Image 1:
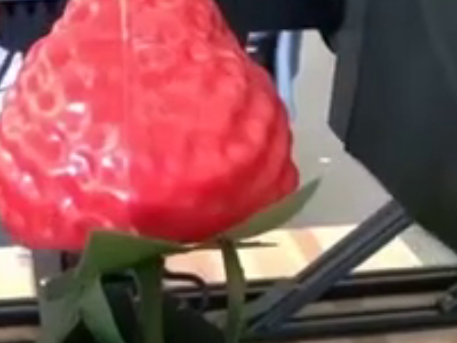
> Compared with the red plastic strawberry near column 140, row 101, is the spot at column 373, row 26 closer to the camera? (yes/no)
no
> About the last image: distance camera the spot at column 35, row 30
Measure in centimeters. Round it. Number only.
14
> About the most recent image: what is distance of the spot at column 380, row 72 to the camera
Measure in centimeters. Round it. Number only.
11
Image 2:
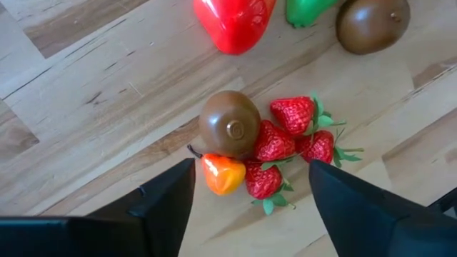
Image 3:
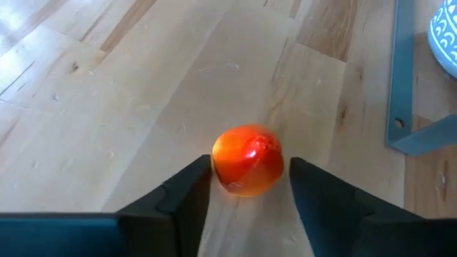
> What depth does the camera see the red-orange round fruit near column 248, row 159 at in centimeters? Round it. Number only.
9
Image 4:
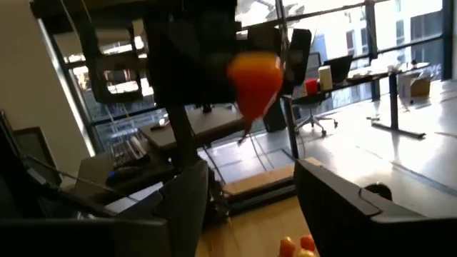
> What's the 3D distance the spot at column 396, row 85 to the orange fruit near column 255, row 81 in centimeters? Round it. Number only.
341
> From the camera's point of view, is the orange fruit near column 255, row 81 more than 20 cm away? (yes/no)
no
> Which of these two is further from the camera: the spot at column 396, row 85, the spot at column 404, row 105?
spot at column 404, row 105
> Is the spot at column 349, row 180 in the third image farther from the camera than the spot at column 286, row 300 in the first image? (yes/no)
no
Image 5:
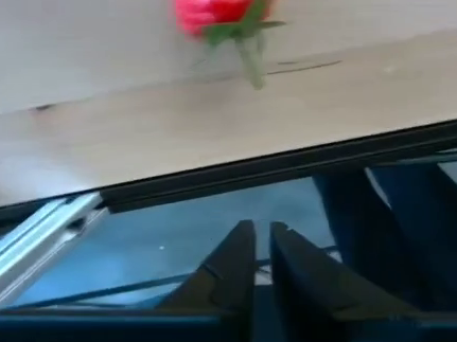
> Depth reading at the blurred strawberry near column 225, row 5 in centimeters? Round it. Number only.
10
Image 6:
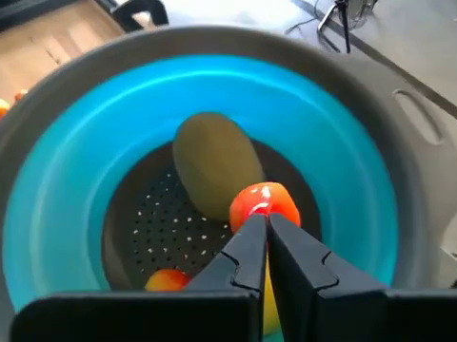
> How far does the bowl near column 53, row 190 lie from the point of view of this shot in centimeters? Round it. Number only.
16
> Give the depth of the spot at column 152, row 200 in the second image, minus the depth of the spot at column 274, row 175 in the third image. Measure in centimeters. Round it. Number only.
-3
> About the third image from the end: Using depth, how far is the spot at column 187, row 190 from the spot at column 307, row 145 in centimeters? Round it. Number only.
321
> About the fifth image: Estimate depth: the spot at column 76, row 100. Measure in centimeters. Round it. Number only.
14
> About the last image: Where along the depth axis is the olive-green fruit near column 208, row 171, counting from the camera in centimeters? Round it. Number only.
17
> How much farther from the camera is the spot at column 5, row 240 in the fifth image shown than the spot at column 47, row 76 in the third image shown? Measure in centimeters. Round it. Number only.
5
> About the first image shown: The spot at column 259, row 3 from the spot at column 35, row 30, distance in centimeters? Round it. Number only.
4
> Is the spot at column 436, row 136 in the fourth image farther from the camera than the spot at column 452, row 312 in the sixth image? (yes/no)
yes
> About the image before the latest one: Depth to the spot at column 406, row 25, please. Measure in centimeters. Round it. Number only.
14
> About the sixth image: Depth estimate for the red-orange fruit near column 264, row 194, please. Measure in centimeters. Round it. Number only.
13
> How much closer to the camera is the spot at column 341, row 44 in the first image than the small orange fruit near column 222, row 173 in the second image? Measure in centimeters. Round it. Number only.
4
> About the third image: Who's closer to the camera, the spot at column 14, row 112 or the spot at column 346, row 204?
spot at column 346, row 204
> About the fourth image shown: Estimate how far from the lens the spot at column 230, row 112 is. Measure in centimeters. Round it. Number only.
125
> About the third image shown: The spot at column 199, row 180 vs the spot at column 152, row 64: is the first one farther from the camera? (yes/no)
no
